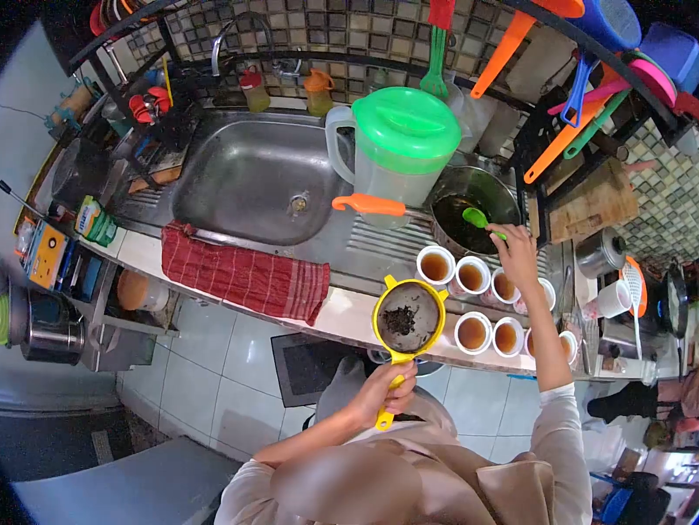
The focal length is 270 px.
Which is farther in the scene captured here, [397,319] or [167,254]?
[167,254]

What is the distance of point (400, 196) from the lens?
0.459m

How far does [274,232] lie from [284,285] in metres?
0.200

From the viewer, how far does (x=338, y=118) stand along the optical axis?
34.7 centimetres

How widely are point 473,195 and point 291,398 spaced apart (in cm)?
121.1

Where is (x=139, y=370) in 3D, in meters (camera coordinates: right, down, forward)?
(-1.360, 0.665, 1.223)

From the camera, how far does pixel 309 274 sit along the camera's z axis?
0.510 metres

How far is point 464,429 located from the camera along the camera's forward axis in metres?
1.144

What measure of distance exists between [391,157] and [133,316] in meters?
1.439

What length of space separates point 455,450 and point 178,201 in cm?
80.3

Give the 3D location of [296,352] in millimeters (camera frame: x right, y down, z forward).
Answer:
(-268, 439, 1261)

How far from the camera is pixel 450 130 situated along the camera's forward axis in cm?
33.1

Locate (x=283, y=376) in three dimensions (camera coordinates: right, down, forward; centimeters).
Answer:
(-34.5, 57.3, 125.4)

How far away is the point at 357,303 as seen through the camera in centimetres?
48.6

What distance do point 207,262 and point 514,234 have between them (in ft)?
1.945

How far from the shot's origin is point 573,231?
0.351 m

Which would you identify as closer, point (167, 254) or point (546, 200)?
point (546, 200)

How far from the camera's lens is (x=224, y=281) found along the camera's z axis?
1.667ft

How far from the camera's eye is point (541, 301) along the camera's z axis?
1.127 feet

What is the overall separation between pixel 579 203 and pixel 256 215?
74.2cm
